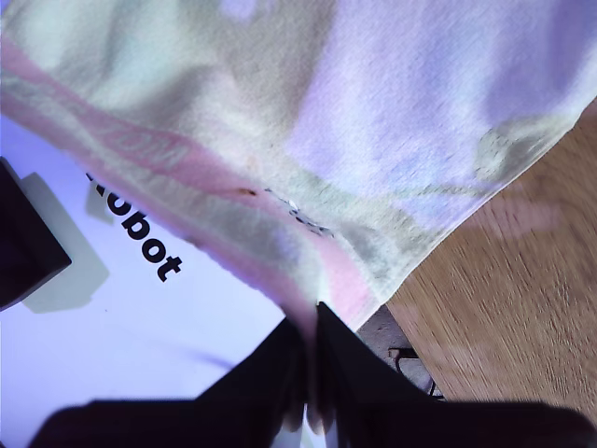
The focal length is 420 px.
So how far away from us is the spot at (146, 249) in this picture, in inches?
~10.0 inches

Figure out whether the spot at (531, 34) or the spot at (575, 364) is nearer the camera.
The spot at (531, 34)

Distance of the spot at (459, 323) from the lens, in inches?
~9.1 inches

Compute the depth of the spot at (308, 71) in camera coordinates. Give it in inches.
~8.0 inches

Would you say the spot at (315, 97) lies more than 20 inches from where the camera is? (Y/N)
N

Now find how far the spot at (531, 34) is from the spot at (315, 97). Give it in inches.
~3.9 inches

